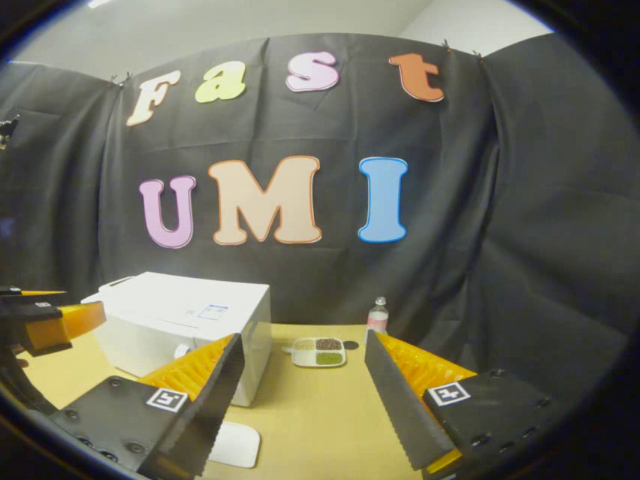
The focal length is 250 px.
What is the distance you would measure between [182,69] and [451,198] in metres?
1.184

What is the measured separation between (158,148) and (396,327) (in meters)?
1.139

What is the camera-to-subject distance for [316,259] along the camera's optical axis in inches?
29.60

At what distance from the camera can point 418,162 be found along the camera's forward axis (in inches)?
27.61

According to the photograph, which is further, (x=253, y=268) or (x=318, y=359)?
(x=253, y=268)

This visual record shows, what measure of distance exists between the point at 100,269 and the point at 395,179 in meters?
1.254

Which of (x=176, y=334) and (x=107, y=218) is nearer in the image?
(x=176, y=334)

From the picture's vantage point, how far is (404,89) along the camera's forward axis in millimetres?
652

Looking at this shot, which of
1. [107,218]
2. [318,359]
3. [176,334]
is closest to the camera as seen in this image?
[176,334]

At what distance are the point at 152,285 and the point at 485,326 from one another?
105.2 cm

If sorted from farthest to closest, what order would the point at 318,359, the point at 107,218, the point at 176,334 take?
the point at 107,218 > the point at 318,359 > the point at 176,334

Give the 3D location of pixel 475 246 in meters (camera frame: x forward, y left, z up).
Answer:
(0.732, -0.562, -0.026)

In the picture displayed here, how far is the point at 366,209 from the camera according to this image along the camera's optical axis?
2.394ft

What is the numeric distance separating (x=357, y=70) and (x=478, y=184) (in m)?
0.626

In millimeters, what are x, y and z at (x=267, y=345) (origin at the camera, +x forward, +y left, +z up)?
(575, 137, -323)

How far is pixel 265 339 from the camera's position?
22.06 inches

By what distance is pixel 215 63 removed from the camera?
62.7cm

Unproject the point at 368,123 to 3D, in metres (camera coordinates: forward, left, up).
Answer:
(0.674, -0.162, 0.419)

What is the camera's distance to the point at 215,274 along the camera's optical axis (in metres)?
0.758

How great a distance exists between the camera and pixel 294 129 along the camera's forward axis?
0.681 metres

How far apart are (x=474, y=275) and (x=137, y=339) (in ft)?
3.350

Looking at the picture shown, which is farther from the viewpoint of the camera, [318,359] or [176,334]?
[318,359]

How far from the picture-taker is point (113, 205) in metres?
0.680
